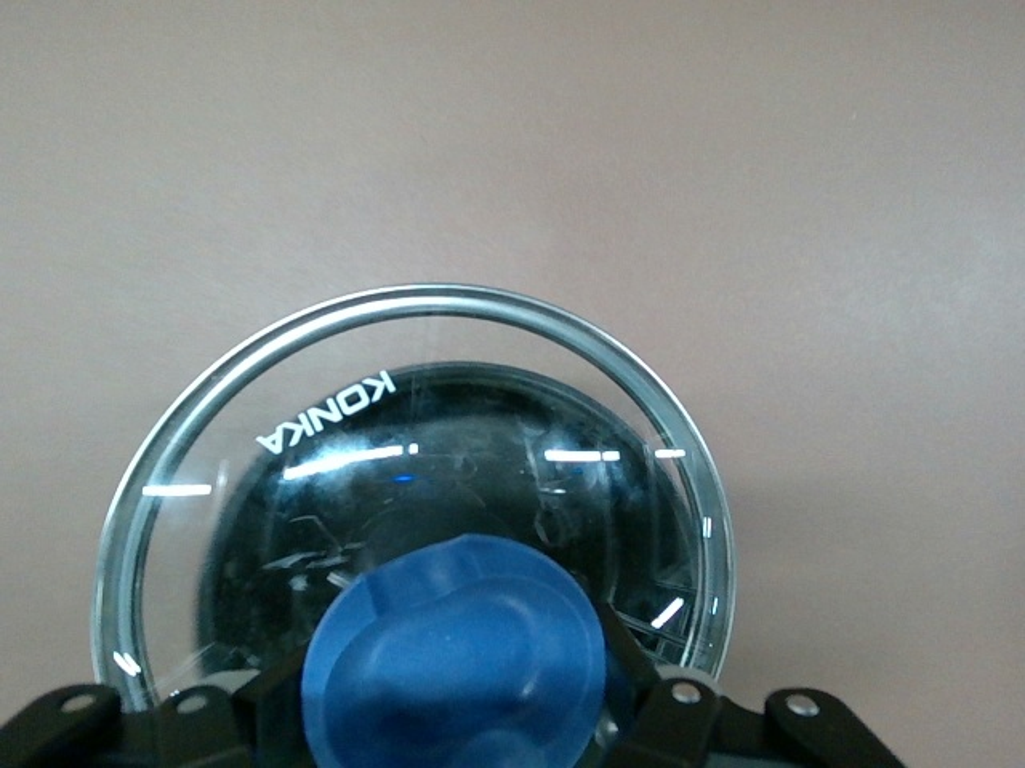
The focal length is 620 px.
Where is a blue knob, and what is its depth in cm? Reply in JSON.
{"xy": [463, 656], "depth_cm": 11.5}
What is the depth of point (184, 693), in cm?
10.9
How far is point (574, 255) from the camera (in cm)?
29.9
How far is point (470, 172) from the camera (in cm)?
29.4
